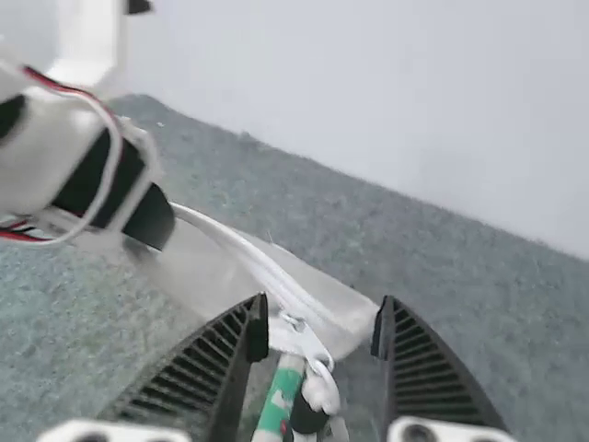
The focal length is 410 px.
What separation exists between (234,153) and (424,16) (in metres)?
0.270

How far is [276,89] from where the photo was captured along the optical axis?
0.515 meters

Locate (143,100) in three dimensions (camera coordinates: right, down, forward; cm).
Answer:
(-24.7, -18.7, 64.5)

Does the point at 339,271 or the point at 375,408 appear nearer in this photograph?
the point at 375,408

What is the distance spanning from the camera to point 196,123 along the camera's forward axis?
59.4cm

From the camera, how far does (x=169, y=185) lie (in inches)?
18.90

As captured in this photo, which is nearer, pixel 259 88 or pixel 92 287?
pixel 92 287

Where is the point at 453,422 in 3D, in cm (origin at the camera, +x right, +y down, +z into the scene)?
(2.8, 3.8, 7.8)

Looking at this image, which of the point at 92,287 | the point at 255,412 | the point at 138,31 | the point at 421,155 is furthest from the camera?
the point at 138,31

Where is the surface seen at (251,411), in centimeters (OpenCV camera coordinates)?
(-3.5, 13.2, 28.9)

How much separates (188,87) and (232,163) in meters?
0.169

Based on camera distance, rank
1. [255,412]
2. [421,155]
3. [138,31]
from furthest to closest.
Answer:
[138,31] → [421,155] → [255,412]

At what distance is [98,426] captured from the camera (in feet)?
0.225

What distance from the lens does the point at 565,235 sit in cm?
42.5

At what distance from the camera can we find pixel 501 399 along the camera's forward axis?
0.957 feet

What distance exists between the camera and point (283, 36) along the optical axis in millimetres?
470

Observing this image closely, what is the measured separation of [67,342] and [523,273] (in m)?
0.392

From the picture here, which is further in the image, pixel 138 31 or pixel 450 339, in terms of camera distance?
pixel 138 31

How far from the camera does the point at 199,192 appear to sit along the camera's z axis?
46.9cm

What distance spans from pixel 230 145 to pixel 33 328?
12.12 inches

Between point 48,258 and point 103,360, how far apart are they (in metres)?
0.140

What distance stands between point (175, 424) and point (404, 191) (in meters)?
0.428

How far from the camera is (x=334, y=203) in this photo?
1.486 feet
